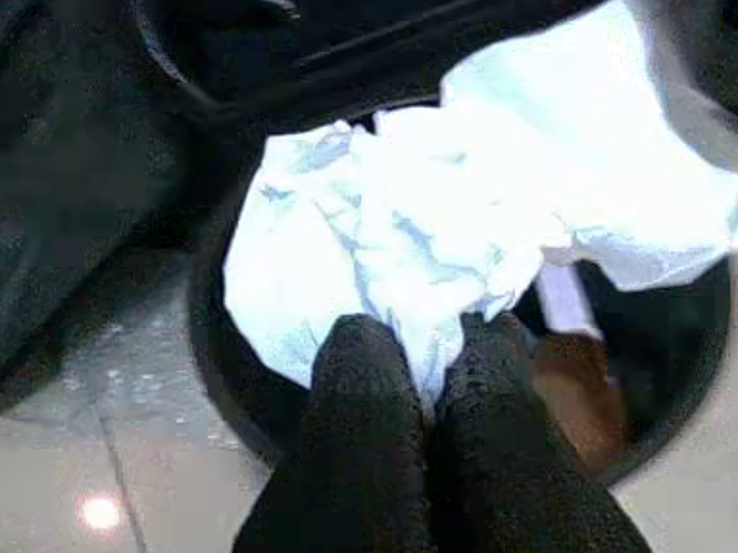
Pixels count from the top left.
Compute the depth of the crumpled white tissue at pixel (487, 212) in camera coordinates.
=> 4.2 in.
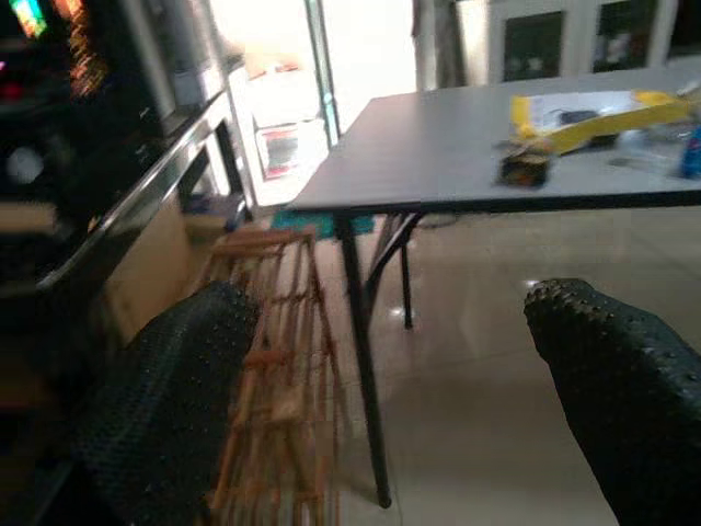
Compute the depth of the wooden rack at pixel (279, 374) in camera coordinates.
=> 26.7 in.
